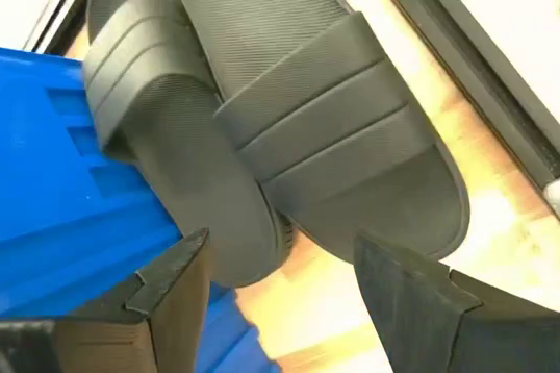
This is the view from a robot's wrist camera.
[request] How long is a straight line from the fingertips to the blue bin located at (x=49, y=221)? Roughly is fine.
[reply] 14 cm
